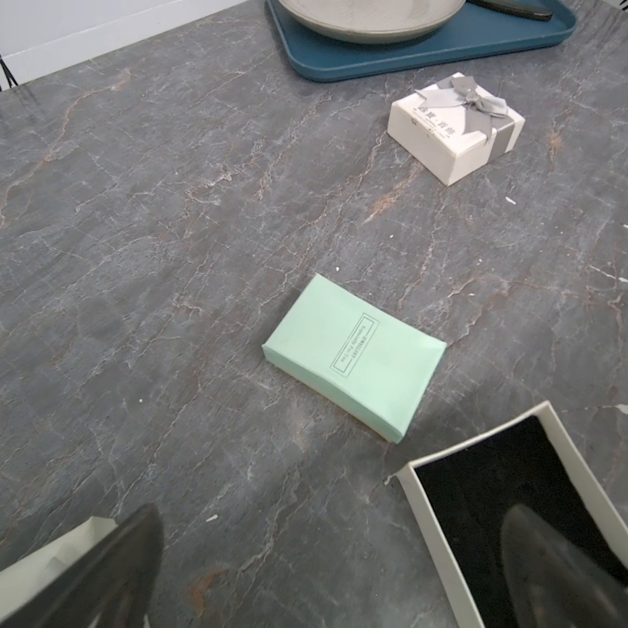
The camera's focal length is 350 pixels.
Would the grey bow sit on the left once the photo is rotated through 180 degrees? Answer: yes
With the gripper at the image centre, which of its sides is less likely to bump the grey bow, left or right? Answer: left
